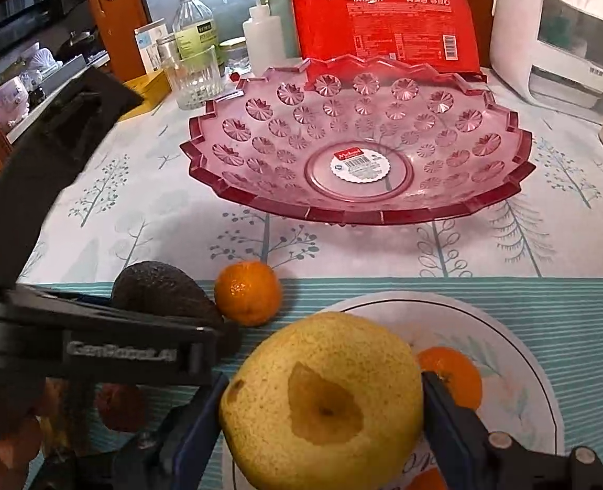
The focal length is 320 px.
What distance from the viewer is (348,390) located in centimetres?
8.0

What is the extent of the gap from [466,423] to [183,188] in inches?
12.11

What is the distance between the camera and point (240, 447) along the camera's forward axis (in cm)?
7.8

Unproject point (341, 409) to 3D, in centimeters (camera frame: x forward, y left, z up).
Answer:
(7.8, -1.1, -4.4)

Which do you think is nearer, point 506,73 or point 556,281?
point 556,281

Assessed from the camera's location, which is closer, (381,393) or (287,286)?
(381,393)

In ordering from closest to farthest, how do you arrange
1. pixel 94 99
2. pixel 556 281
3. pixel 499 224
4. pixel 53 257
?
pixel 94 99 → pixel 556 281 → pixel 499 224 → pixel 53 257

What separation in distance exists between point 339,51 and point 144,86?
32.4cm

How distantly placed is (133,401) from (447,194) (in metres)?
0.25

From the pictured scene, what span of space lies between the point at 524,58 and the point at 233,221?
47.4cm

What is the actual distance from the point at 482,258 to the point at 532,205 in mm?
99

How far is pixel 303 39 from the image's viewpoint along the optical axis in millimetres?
375

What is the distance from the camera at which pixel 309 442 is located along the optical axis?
2.87 inches

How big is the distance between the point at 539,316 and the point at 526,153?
117 mm

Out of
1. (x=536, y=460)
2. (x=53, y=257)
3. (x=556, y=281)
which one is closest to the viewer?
(x=536, y=460)

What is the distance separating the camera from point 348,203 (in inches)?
9.94

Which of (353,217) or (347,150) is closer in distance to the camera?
(353,217)

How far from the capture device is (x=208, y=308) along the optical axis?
0.564 feet

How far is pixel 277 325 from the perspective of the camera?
0.20 meters

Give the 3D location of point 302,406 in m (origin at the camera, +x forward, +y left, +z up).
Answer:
(0.080, 0.000, -0.044)

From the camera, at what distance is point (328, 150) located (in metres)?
0.31

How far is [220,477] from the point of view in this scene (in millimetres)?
138

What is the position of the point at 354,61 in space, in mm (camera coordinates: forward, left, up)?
(318, -56, 212)
